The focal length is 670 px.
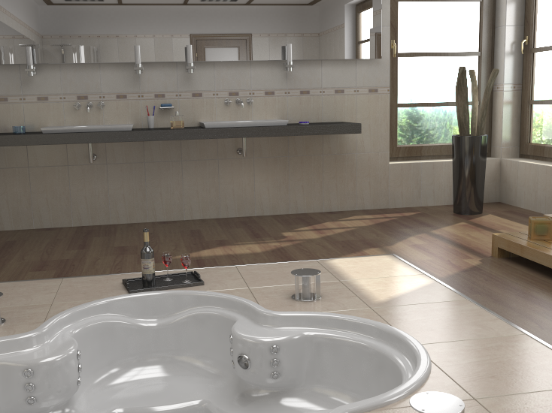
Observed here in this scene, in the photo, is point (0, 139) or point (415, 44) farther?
point (415, 44)

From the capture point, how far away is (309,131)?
5199mm

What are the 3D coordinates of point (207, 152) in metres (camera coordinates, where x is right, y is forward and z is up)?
(-0.57, 5.57, 0.45)

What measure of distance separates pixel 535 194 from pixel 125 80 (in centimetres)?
351

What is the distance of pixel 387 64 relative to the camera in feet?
18.9

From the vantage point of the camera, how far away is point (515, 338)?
2.70 meters

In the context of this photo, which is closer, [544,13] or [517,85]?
[544,13]

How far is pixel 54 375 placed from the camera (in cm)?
274

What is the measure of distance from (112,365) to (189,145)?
8.50 ft

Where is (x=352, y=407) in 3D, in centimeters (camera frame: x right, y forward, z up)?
(24, 208, -63)

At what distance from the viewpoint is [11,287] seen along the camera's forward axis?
3.64 metres

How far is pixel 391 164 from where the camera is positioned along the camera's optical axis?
5.91m

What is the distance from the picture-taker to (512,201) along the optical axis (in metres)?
5.95

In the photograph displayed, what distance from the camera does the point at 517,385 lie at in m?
2.26

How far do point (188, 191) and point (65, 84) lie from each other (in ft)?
4.23

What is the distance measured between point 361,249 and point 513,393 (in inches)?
86.3

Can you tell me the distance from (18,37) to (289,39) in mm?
2104

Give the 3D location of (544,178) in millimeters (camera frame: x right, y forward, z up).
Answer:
(2190, 5460, 229)

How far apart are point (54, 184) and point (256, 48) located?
1969 mm

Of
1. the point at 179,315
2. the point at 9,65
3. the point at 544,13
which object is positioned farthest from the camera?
the point at 544,13

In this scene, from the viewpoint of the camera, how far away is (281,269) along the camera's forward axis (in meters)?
3.88

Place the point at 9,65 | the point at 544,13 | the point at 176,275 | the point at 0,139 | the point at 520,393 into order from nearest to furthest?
the point at 520,393, the point at 176,275, the point at 0,139, the point at 9,65, the point at 544,13
